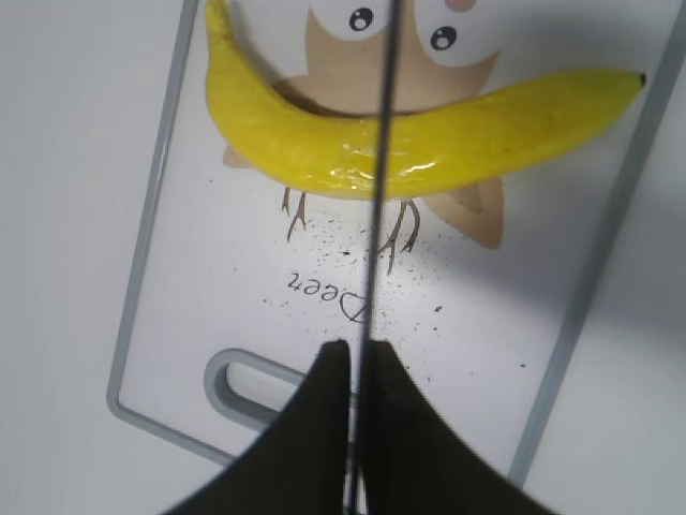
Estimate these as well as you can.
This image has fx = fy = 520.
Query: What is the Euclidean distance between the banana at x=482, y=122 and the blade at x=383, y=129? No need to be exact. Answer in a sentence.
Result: The direct distance between the banana at x=482, y=122 and the blade at x=383, y=129 works out to 4 centimeters.
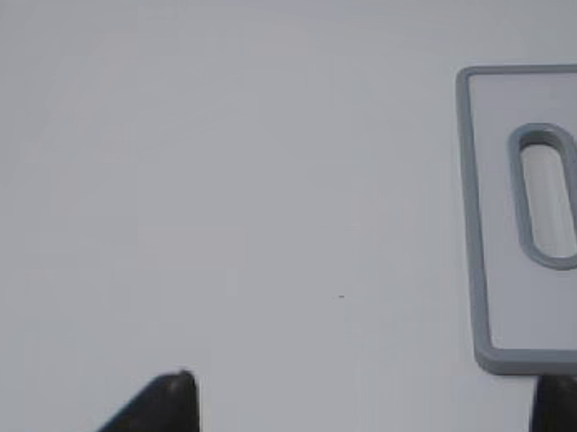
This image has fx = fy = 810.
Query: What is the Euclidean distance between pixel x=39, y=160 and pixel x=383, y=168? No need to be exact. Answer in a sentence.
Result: The direct distance between pixel x=39, y=160 and pixel x=383, y=168 works out to 21 centimeters.
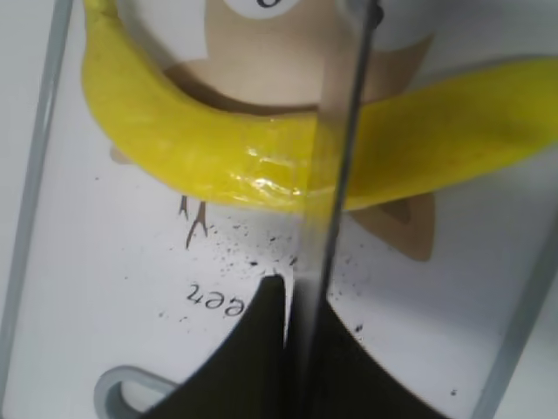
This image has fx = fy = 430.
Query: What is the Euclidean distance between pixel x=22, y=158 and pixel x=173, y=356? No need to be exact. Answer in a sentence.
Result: The direct distance between pixel x=22, y=158 and pixel x=173, y=356 works out to 11 centimeters.
